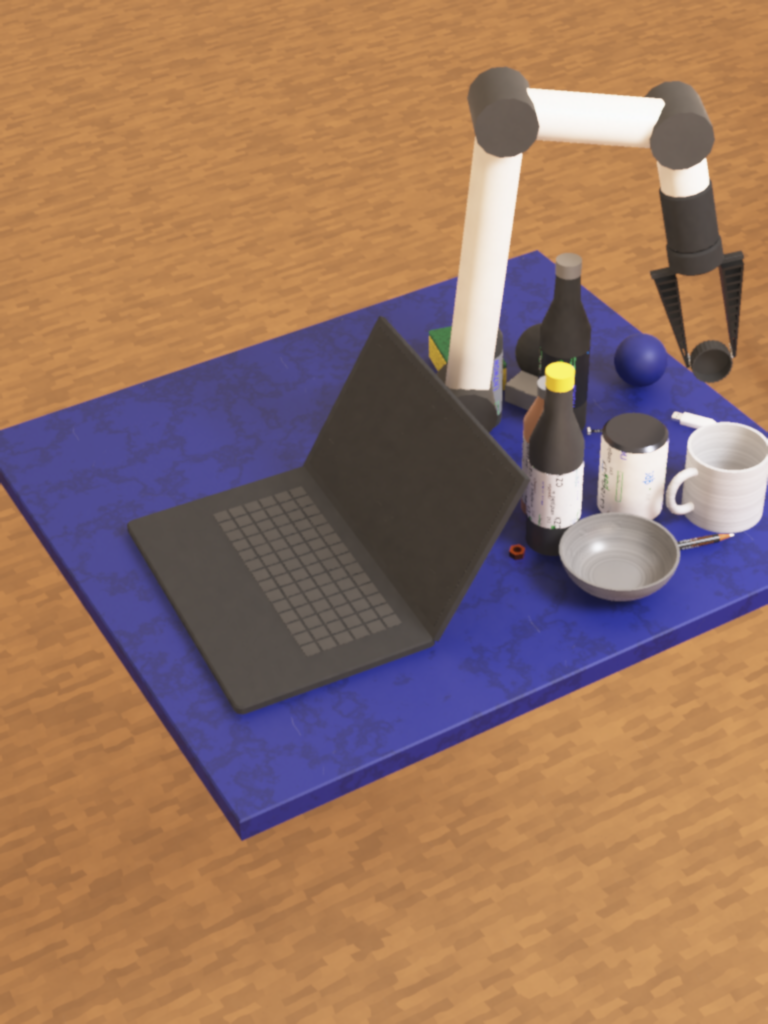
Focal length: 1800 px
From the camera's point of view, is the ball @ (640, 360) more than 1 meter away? Yes.
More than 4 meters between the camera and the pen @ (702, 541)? No.
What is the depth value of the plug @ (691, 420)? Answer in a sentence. The plug @ (691, 420) has a depth from the camera of 2.19 meters.
